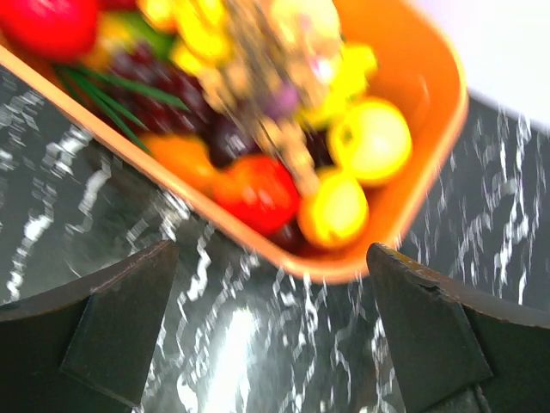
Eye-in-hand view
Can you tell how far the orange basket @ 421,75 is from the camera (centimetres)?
34.5

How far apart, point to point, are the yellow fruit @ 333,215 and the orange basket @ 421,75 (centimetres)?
18.6

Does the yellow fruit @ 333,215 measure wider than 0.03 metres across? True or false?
true

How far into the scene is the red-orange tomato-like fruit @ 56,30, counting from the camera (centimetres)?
25.2

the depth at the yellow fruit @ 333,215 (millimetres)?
287

